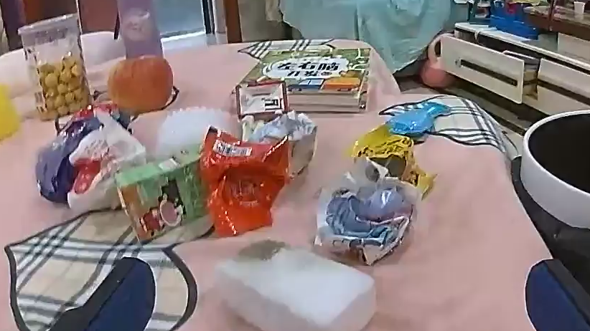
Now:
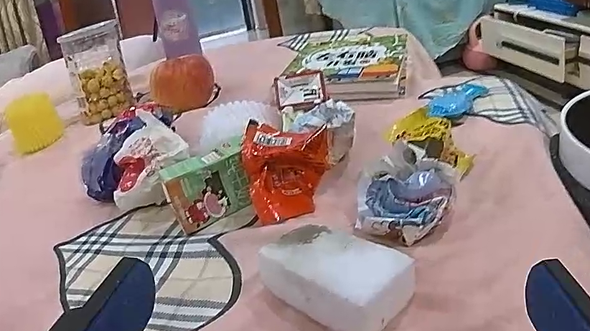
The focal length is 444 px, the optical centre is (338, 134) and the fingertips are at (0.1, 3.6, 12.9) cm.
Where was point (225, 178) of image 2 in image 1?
[182, 185]
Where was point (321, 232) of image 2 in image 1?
[280, 248]
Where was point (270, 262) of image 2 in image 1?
[228, 278]
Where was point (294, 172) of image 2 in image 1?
[253, 184]
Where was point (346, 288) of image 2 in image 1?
[305, 307]
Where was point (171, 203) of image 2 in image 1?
[126, 208]
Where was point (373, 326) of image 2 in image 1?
out of view
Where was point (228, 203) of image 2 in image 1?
[184, 212]
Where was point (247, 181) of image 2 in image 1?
[204, 190]
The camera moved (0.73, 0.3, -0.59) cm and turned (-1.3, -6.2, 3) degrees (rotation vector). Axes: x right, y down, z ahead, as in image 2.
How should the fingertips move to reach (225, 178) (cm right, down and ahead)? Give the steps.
Match in image 1: (182, 185)
Lens distortion: too large to triangulate
Depth by eye ≈ 32.9 cm
Right of the camera ≈ -8.6 cm
Down from the camera ≈ 3.3 cm
From the fingertips = (right, down, depth) − fingertips = (-8.6, 3.3, 32.9) − (0.1, 3.6, 12.9) = (-8.7, -0.3, 20.0) cm
Between the fingers? no
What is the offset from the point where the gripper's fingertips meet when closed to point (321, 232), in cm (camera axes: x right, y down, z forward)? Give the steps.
Match in image 1: (280, 248)
Lens distortion: too large to triangulate
Depth by eye ≈ 25.5 cm
Right of the camera ≈ -1.0 cm
Down from the camera ≈ 5.8 cm
From the fingertips = (right, down, depth) − fingertips = (-1.0, 5.8, 25.5) − (0.1, 3.6, 12.9) = (-1.1, 2.2, 12.6) cm
Between the fingers? no
